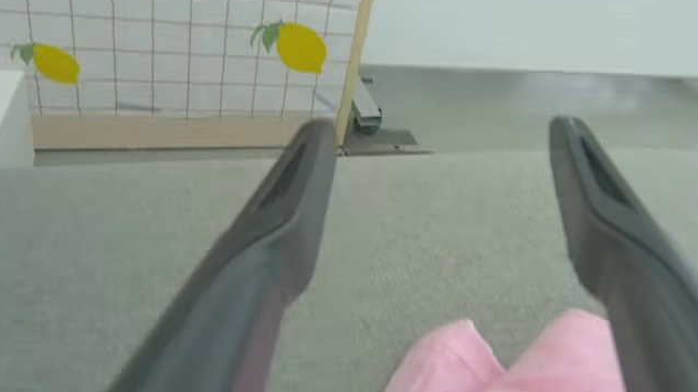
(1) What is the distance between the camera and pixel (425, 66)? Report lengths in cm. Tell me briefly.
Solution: Looking through the camera, pixel (425, 66) is about 110.2 cm away.
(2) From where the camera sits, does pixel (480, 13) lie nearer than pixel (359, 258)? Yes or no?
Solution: No
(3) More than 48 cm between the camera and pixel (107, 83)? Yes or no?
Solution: Yes
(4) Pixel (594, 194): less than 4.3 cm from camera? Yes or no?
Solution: No
